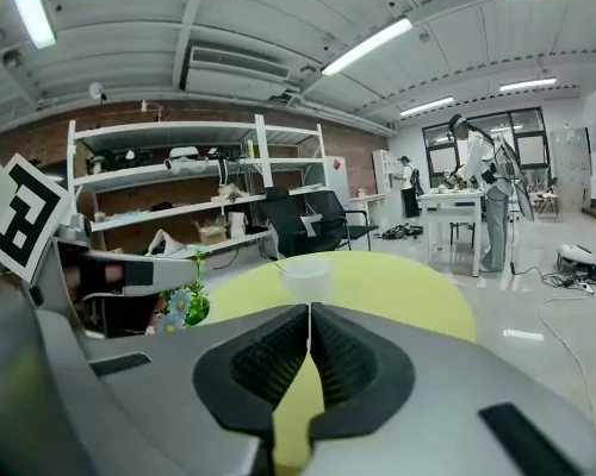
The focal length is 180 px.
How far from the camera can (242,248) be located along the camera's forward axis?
116.70 inches

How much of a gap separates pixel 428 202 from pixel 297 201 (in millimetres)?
2353

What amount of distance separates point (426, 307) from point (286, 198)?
7.219 ft

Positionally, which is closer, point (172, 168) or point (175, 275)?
point (175, 275)

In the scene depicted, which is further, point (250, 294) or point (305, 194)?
point (305, 194)

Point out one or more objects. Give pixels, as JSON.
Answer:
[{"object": "thin spoon", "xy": [274, 262]}]

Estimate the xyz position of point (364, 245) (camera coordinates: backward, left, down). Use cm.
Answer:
(-315.9, -119.3, 15.6)

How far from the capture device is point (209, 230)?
6.417ft

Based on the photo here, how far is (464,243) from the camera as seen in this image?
231.3 cm

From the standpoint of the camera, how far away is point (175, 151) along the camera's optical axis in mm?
1666

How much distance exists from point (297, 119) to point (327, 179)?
1622 millimetres

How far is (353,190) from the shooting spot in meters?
4.57

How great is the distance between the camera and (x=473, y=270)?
1531 mm

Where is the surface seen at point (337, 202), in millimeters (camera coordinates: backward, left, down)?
(-2780, -635, -553)

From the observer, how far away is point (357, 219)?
12.168ft

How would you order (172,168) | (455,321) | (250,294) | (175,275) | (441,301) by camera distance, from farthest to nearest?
(172,168), (250,294), (441,301), (455,321), (175,275)

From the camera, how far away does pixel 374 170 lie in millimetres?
5182

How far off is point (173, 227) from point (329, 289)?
2.61 m
